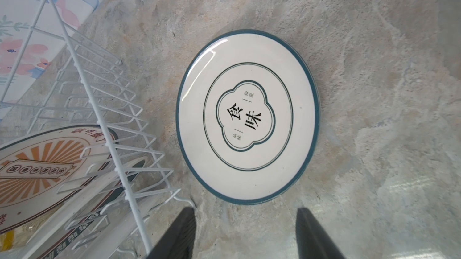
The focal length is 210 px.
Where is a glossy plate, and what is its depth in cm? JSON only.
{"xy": [15, 177], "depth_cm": 20.8}
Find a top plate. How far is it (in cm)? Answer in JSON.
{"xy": [249, 107], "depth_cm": 24.0}
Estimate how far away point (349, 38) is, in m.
0.20
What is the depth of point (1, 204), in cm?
19.8
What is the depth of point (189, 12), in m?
0.30
